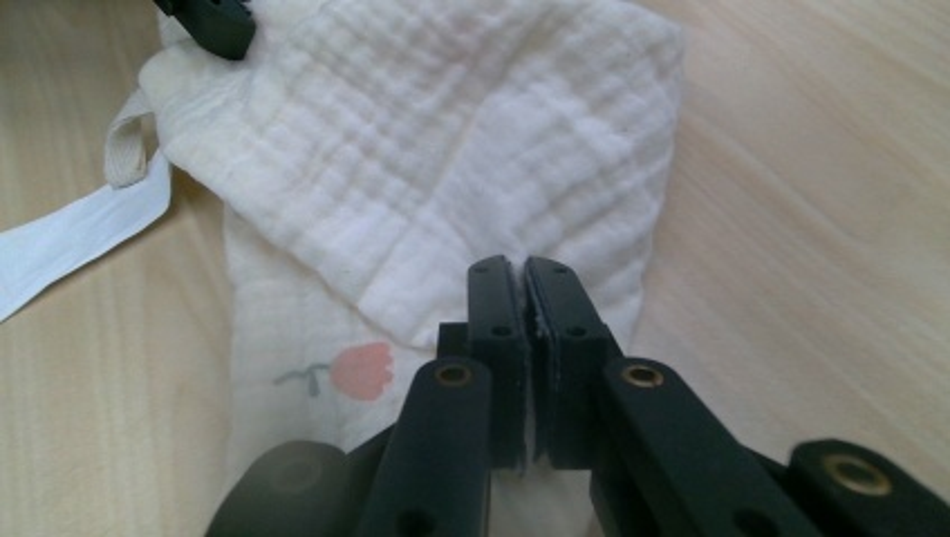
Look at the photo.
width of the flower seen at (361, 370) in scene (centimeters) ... 1.2
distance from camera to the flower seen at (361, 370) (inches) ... 3.7
